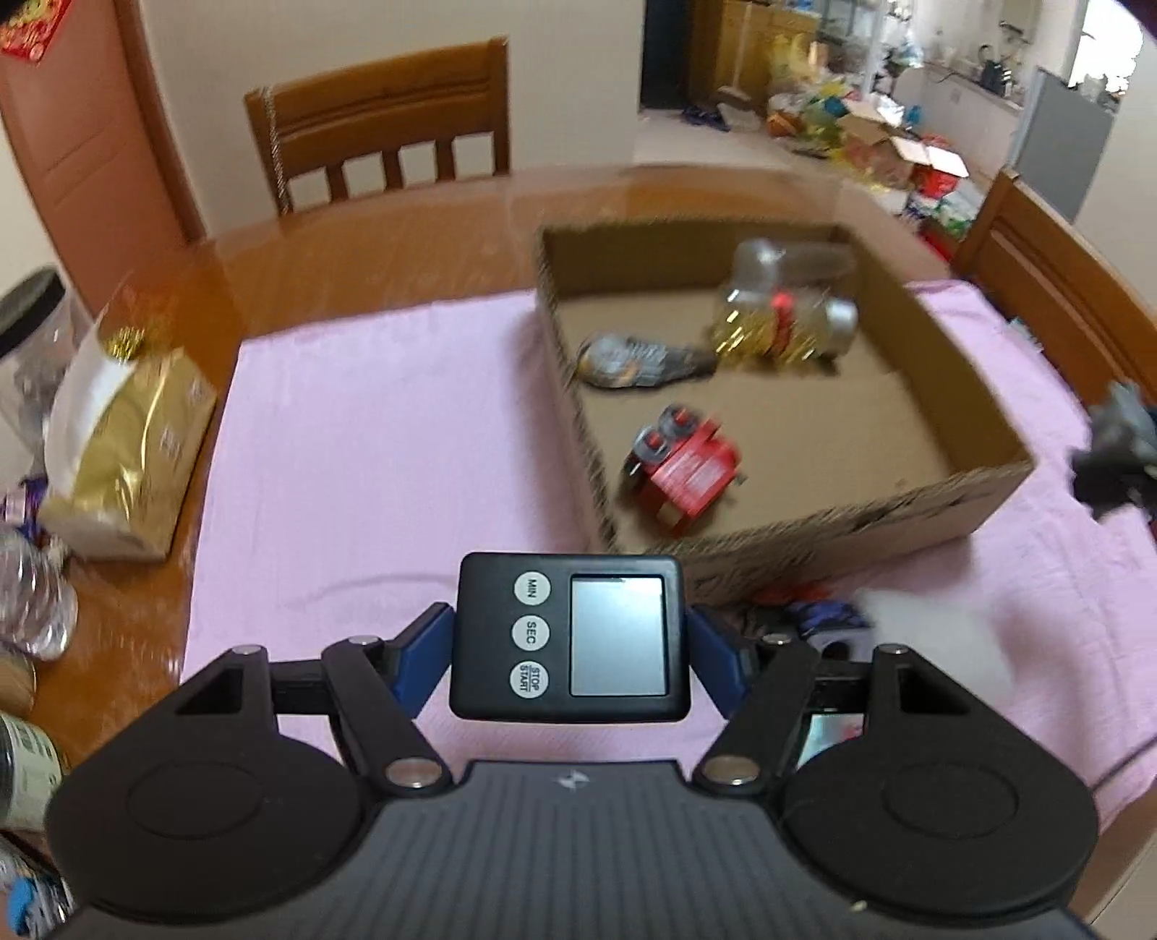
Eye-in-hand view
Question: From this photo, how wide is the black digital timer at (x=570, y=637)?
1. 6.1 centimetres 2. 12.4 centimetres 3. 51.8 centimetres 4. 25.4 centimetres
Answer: 1.

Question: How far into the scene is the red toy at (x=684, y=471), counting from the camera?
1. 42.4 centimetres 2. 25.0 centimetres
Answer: 2.

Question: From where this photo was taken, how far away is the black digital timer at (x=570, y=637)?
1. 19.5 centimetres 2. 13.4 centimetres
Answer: 2.

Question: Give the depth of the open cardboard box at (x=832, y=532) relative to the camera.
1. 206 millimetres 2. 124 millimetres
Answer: 1.

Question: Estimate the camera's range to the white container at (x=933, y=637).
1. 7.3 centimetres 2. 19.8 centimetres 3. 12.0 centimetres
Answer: 2.

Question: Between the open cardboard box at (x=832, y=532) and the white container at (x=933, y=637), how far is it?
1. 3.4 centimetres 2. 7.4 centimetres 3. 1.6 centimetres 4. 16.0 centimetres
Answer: 2.

